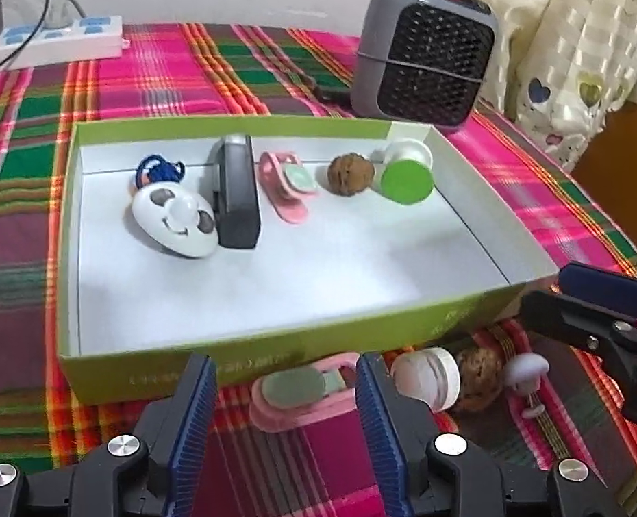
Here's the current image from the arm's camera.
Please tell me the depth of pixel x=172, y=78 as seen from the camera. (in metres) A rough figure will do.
I'd say 0.32 metres.
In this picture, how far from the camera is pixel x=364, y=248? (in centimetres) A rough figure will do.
About 23 centimetres from the camera.
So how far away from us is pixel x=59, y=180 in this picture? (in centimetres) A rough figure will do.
21 centimetres.
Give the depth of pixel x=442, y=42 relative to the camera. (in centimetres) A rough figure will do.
About 29 centimetres.
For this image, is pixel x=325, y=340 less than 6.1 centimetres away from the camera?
No
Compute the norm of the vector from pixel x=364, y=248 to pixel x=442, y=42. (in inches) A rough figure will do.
Roughly 7 inches in a straight line.
